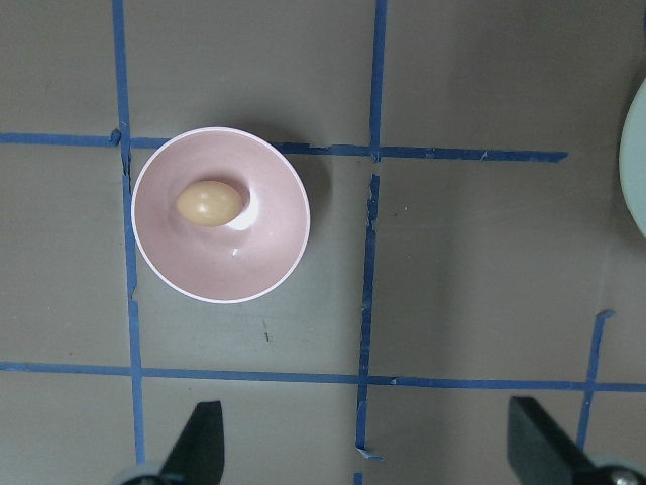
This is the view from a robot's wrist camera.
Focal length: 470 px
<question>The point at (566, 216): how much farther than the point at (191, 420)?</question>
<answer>Approximately 12.8 inches.</answer>
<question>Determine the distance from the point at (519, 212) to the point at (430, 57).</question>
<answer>Straight line: 6.7 inches.</answer>
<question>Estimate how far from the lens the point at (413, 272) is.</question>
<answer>It's about 18.5 inches away.</answer>
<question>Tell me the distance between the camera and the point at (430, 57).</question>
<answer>Estimated at 16.9 inches.</answer>
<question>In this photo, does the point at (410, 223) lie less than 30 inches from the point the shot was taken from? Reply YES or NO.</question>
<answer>YES.</answer>
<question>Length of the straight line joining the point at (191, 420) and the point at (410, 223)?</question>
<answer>Looks like 14.0 inches.</answer>
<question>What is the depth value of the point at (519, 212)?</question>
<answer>Close to 18.0 inches.</answer>
